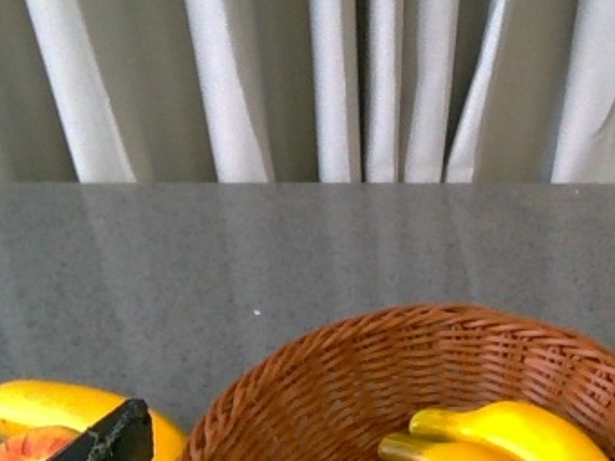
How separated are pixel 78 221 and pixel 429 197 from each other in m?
0.31

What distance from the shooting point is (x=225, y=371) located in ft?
1.54

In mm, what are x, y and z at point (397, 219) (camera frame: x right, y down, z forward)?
(78, -9, 621)

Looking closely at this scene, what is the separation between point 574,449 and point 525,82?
38.9 cm

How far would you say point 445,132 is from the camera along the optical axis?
2.113 feet

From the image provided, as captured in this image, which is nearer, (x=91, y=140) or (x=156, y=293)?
(x=156, y=293)

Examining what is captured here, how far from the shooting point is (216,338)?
499mm

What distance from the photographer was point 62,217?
66.8cm

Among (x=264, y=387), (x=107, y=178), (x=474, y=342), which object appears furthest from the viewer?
(x=107, y=178)

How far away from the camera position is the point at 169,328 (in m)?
0.51

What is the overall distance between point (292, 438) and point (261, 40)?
1.290 ft

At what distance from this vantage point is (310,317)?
512mm

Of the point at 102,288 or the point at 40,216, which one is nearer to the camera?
the point at 102,288

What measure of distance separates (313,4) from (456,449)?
0.41 metres

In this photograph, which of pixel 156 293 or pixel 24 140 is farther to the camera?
pixel 24 140

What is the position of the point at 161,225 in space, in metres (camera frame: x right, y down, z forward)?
(-0.125, -0.004, 0.645)

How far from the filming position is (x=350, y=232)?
60.9 centimetres

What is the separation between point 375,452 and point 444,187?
345 mm

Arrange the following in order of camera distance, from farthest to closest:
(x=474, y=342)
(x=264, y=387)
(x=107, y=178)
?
(x=107, y=178) > (x=474, y=342) > (x=264, y=387)

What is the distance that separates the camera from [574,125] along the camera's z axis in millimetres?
619

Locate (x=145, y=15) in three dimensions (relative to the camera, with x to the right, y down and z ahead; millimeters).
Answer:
(-142, -191, 667)

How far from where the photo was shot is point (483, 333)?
381 millimetres

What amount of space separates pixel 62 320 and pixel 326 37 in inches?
12.15
